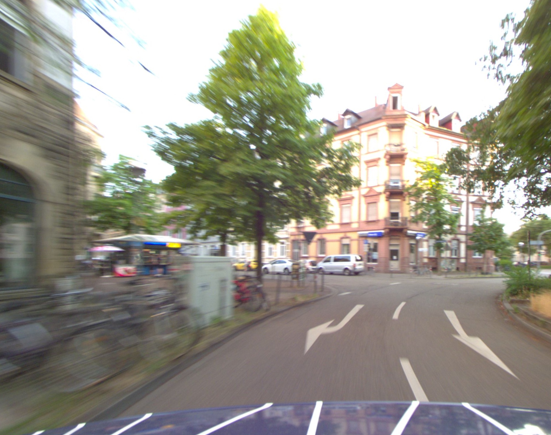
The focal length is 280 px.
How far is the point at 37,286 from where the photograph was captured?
7.67 meters

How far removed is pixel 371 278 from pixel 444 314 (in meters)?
15.9

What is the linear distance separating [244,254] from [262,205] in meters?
36.1

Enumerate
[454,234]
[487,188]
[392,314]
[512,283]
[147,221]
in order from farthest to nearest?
[454,234] > [147,221] > [487,188] > [512,283] > [392,314]

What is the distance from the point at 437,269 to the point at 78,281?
100 feet

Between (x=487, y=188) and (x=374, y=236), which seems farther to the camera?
(x=374, y=236)

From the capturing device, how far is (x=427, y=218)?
914 inches

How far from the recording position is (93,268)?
9110mm

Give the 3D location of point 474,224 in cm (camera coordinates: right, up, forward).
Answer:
(2095, -58, 2708)

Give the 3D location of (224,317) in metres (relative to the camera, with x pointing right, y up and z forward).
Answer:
(-1.17, -2.41, 6.83)

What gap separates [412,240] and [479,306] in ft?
65.8

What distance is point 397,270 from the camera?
26.4m

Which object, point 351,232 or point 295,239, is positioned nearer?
point 351,232

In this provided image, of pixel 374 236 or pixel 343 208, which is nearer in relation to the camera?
pixel 374 236

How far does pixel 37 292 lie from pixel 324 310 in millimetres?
7325

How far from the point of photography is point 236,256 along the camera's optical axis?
45.9 metres

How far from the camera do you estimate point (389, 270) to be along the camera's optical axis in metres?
26.7

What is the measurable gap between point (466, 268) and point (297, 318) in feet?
99.7

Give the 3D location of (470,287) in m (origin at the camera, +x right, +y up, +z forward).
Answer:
(11.51, -4.00, 14.73)

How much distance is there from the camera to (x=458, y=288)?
572 inches

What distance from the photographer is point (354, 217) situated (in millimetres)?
30533

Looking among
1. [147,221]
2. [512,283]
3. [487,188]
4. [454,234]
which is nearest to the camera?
[512,283]

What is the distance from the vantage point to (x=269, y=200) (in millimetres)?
10355
